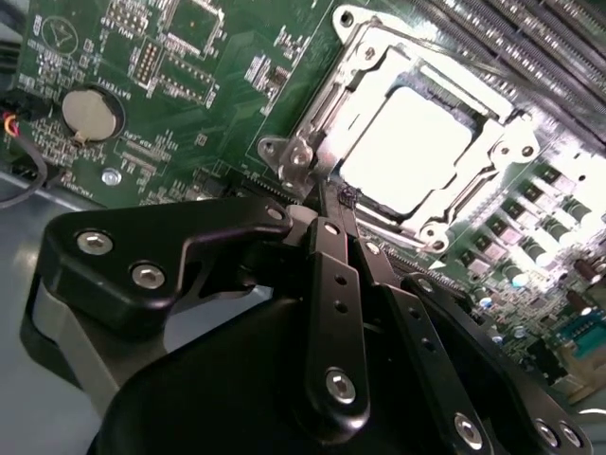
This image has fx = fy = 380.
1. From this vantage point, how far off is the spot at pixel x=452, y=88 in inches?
5.6
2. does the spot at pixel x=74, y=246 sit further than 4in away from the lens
No
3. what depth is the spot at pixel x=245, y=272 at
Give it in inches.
4.2
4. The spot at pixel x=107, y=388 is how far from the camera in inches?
2.4
